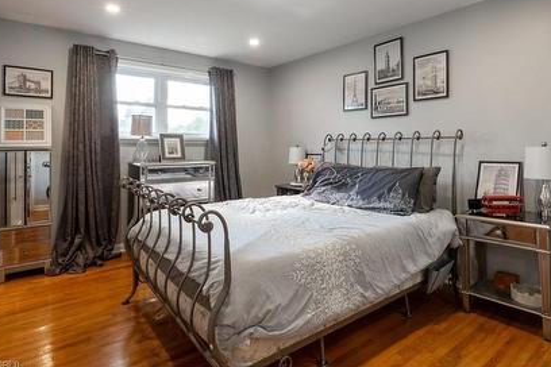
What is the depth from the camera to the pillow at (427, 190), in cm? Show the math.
Edges: (431, 166), (424, 212)
Physical size across the line of sight ≈ 37.7 cm
Apparent size = √((431 − 424)² + (212 − 166)²) = 47 px
Focal length ≈ 330 px
Depth = focal length × physical size ÷ apparent size = 330 × 37.7 ÷ 47 = 264.7 cm
